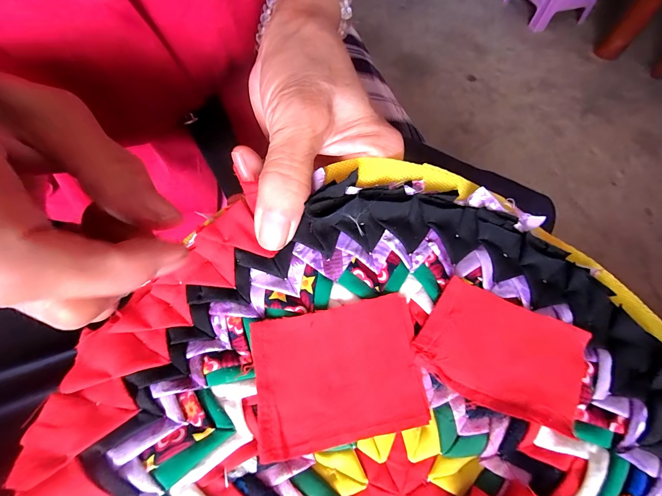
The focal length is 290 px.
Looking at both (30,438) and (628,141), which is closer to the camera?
(30,438)

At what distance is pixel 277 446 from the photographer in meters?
0.117

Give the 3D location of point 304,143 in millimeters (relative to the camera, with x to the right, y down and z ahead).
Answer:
(-11, -46, 126)

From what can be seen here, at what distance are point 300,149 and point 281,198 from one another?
0.023 m

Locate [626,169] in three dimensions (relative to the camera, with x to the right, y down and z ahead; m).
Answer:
(1.166, -0.309, 1.140)

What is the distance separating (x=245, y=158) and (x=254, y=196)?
2.3cm

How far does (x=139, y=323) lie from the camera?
0.136 meters

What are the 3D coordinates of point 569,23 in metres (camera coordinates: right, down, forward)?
(1.297, -1.224, 1.572)

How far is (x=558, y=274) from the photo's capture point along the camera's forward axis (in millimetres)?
143

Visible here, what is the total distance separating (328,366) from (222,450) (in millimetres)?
54

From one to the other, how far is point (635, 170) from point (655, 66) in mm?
837

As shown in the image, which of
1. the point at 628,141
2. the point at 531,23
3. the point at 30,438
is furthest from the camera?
the point at 531,23

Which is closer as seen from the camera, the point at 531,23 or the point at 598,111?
the point at 598,111

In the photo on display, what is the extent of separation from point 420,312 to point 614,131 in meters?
1.659

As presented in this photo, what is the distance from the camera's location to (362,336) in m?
0.129

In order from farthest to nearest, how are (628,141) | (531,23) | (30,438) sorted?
(531,23) > (628,141) > (30,438)

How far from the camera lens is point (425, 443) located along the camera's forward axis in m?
0.123

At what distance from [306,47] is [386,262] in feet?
0.349

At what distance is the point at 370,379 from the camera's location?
0.125 m

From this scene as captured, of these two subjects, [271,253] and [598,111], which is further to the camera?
[598,111]

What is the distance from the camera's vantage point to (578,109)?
1.355 m

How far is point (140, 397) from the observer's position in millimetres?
126

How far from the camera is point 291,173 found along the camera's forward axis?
0.404 feet
